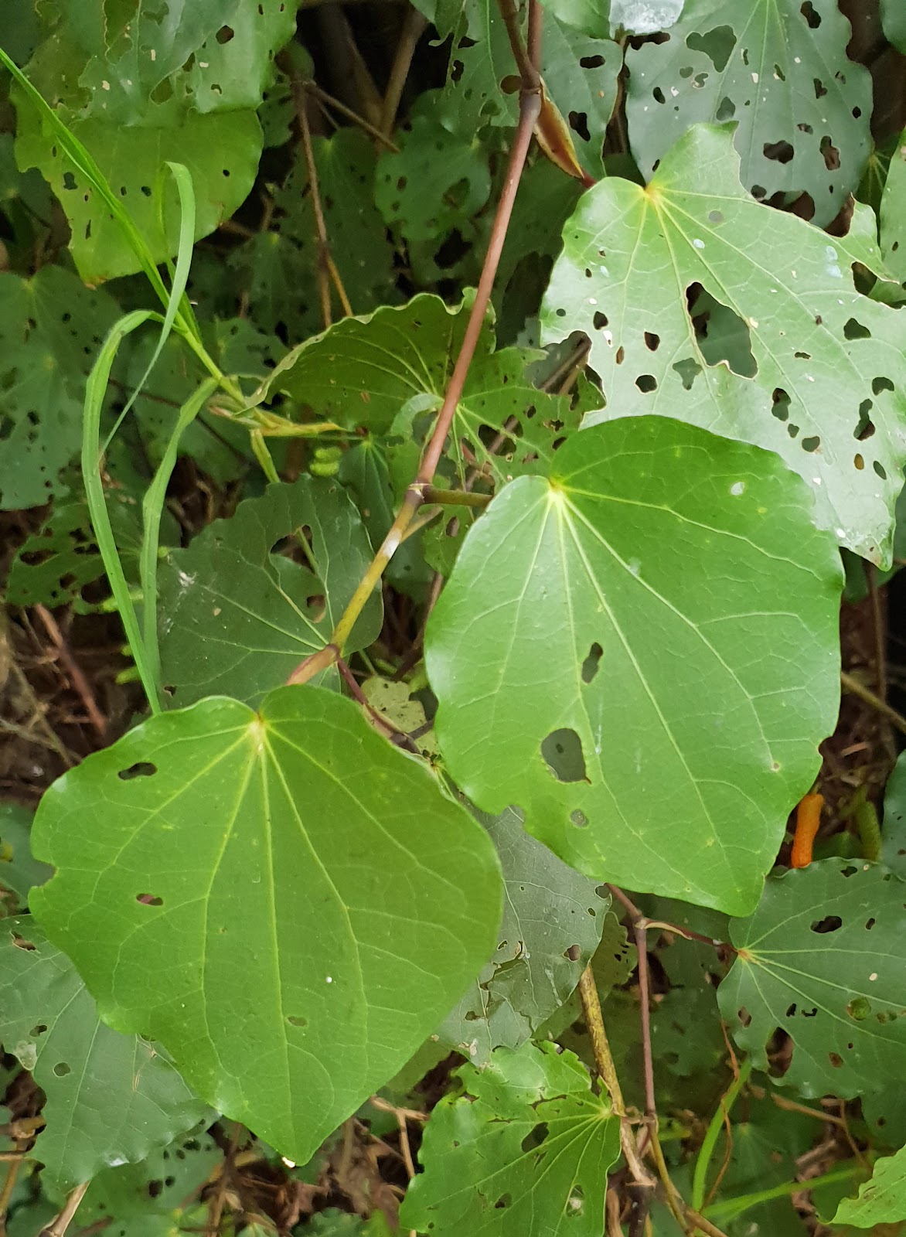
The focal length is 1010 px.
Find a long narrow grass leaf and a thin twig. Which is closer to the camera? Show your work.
Long narrow grass leaf: at (97, 492), depth ≈ 18.9 cm
Thin twig: at (609, 1074), depth ≈ 29.2 cm
Depths: 18.9 < 29.2
Answer: long narrow grass leaf
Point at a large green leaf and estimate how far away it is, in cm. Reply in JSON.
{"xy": [645, 659], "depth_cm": 19.0}
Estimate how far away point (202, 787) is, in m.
0.181
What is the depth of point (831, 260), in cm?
23.3
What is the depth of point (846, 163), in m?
0.286
